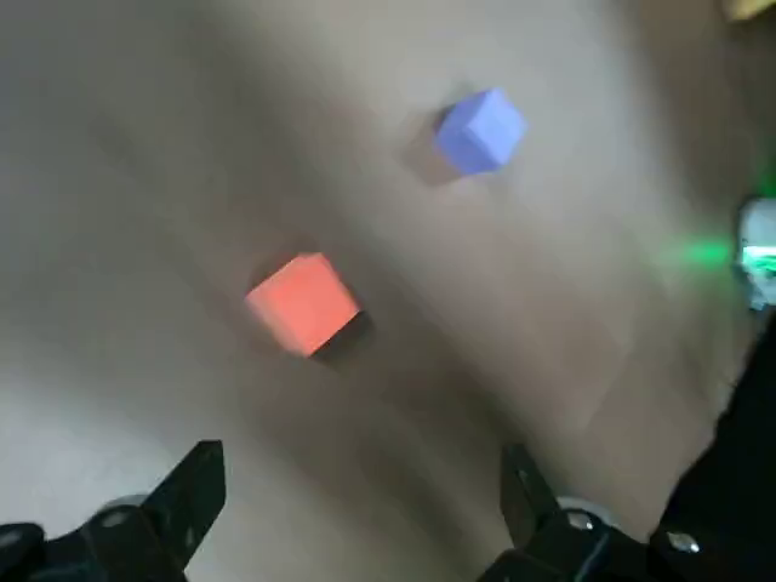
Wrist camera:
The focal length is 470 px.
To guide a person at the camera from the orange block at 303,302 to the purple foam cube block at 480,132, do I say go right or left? right
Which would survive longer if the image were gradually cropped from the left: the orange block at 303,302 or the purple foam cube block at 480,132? the purple foam cube block
